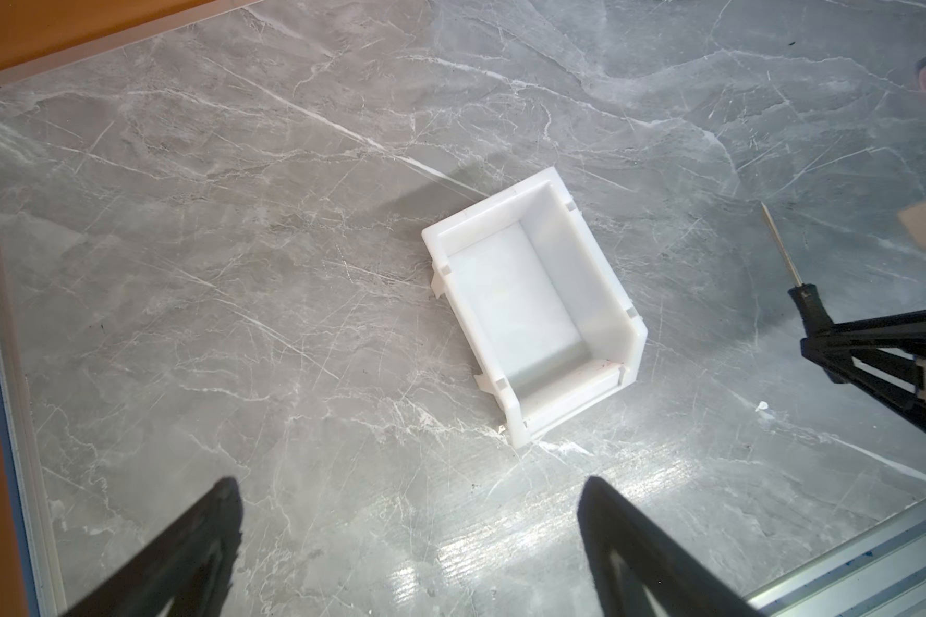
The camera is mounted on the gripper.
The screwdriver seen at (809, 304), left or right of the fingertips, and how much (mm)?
315 right
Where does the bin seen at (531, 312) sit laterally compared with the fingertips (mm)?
108 right
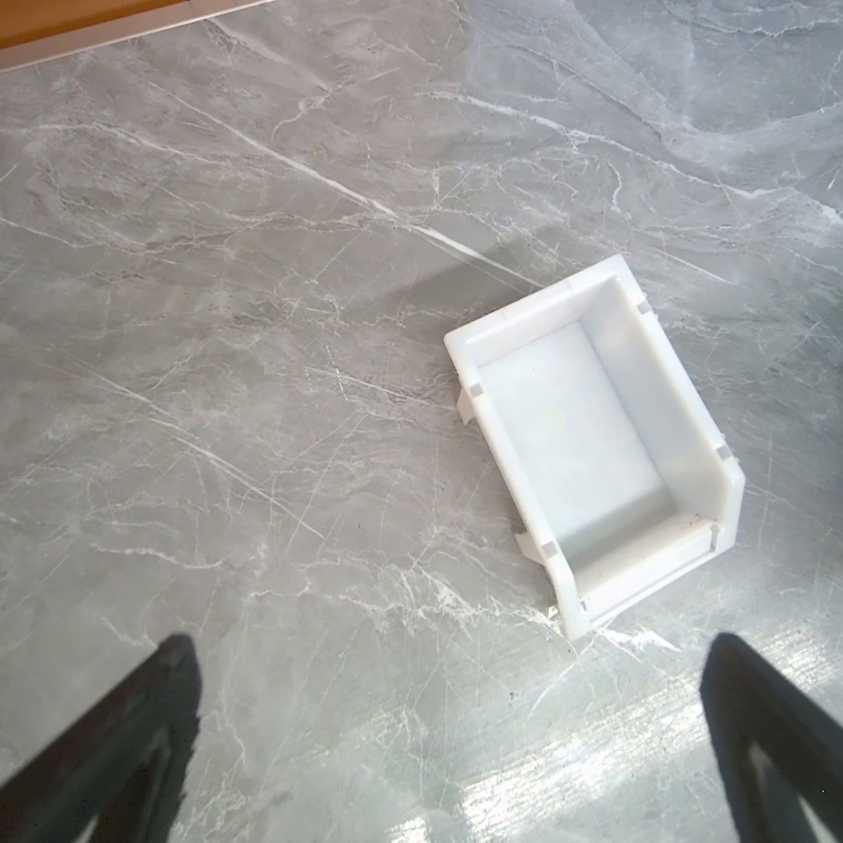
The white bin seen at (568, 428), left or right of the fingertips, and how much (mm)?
73 right
